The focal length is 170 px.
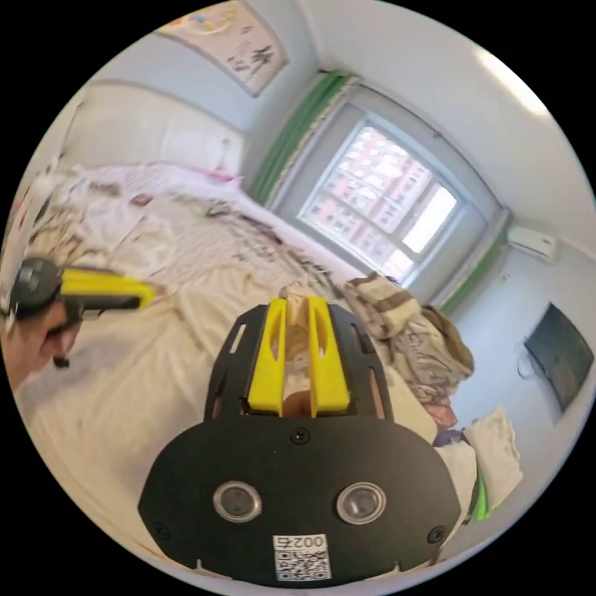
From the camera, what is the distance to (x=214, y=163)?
113.2 centimetres

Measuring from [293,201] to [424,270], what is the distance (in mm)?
2239

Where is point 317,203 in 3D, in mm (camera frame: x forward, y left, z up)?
(2342, -252, 1454)

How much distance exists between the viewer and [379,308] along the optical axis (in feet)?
2.556

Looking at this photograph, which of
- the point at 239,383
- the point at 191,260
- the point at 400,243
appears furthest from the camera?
the point at 400,243

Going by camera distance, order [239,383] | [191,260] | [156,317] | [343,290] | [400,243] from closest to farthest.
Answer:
[239,383], [156,317], [191,260], [343,290], [400,243]

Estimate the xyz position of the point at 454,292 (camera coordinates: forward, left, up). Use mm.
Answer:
(1999, -2317, 141)

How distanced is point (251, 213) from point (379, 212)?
1.934 meters

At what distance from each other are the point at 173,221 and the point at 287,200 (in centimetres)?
193.2

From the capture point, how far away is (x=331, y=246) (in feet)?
7.704

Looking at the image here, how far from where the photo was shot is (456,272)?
2127 mm

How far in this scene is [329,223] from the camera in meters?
2.448

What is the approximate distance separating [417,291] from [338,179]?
6.929 ft

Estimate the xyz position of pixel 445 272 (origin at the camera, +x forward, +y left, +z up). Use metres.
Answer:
(2.187, -2.315, 0.467)

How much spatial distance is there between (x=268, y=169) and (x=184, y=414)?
2.555 meters

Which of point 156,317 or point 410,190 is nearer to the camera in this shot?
point 156,317

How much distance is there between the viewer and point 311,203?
7.667 ft

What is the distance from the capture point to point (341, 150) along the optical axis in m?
1.780

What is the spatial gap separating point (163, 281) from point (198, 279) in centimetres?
11.2

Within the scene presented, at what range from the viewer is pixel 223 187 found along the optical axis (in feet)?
4.193

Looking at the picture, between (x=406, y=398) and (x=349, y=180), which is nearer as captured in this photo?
(x=406, y=398)

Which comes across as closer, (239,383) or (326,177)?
(239,383)

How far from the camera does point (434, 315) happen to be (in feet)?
2.011
